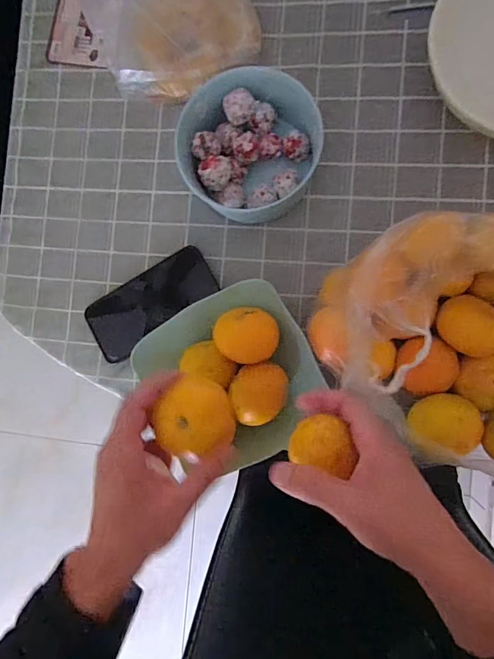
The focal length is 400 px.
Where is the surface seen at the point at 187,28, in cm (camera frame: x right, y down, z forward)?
(-6.7, -34.2, 45.9)

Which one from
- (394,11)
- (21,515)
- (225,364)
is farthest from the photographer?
(21,515)

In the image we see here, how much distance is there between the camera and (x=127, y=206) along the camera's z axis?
1.681 feet

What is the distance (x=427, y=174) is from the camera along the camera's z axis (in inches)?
18.01

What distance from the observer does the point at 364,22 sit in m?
0.482

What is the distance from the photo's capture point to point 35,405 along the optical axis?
1753 mm

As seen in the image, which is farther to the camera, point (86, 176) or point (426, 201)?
point (86, 176)

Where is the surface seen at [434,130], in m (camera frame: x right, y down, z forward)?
(0.214, -0.227, 0.461)

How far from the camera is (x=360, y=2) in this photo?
1.581 feet

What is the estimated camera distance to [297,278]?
18.62 inches

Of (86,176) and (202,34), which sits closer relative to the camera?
(202,34)

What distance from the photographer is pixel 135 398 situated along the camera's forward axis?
29.9cm

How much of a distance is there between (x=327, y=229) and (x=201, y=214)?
153mm

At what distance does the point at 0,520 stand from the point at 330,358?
1.831 metres

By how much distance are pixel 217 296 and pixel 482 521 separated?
1102 mm

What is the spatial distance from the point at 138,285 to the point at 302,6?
0.392 meters

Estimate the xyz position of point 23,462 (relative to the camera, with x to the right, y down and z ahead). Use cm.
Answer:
(-95.7, 56.8, 172.8)

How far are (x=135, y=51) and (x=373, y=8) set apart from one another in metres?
0.287

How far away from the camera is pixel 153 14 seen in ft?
1.492

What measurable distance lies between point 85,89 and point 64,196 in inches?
5.73

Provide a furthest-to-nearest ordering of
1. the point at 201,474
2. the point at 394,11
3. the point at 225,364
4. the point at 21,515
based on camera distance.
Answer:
the point at 21,515
the point at 394,11
the point at 225,364
the point at 201,474

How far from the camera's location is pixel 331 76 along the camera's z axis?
48.0 centimetres

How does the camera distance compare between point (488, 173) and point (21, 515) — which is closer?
point (488, 173)
